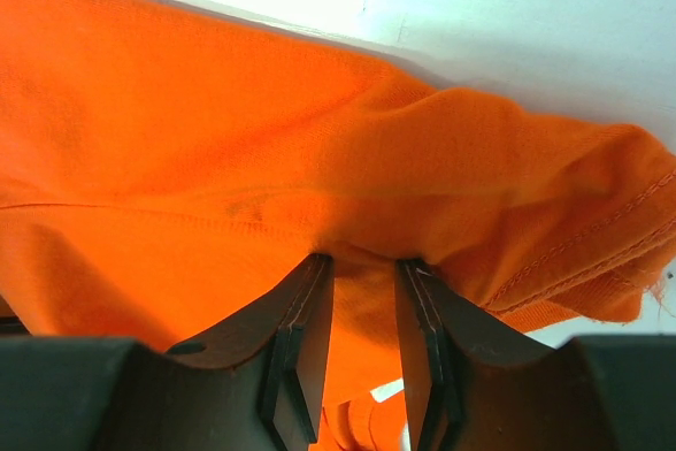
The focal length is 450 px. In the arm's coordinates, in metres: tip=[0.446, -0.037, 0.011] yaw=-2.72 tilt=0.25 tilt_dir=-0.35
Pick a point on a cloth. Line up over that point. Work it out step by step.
Cloth: at (187, 151)
Going straight down, the gripper lands at: (356, 253)
Gap right in the picture ≈ -0.049 m
Gap up in the picture ≈ 0.035 m
Picture right, in the arm's axes = (cos(yaw), sin(yaw)) = (cos(-2.72), sin(-2.72)) = (-0.912, -0.409)
Picture up, in the arm's axes = (-sin(yaw), cos(yaw)) = (0.409, -0.912)
Move = gap right × picture right + gap up × picture up = -0.049 × (-0.912, -0.409) + 0.035 × (0.409, -0.912) = (0.059, -0.012) m
Target = tip + move = (0.446, -0.037) + (0.059, -0.012) = (0.505, -0.049) m
Length of the move = √(0.059² + (-0.012)²) = 0.060 m
Lined up to begin with (within 0.02 m)? 0.060 ≥ 0.02, so no
